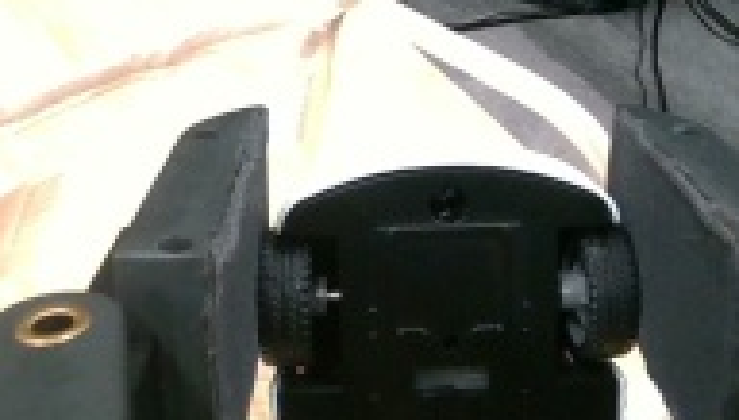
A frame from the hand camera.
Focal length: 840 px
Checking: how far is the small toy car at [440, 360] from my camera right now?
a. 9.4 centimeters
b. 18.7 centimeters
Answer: a.
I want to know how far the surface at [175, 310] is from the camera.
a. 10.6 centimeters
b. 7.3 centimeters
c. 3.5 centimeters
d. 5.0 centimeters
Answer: b.
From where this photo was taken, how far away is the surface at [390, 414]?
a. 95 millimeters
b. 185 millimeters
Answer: a.
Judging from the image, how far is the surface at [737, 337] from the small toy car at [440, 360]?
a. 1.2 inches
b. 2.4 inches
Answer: a.
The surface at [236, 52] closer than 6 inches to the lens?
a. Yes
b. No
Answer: b.
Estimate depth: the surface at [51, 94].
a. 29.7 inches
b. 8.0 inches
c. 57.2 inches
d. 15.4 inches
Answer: b.
